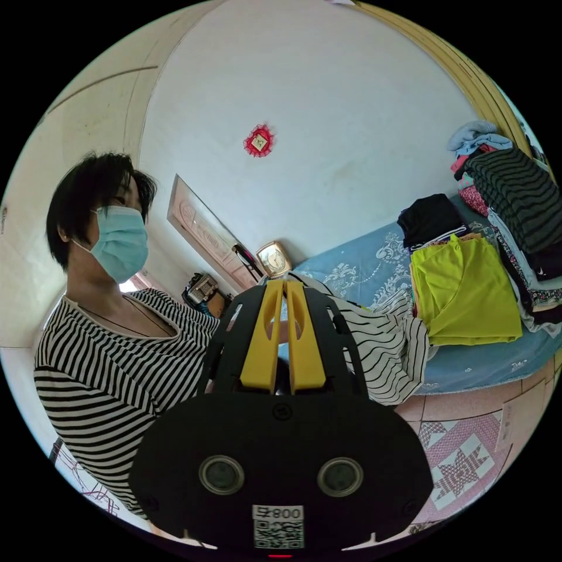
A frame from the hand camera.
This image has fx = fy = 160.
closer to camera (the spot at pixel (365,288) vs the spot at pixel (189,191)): the spot at pixel (365,288)
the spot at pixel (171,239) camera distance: 3.57 m
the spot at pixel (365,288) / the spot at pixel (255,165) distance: 1.72 m
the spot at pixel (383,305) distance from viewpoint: 0.84 m
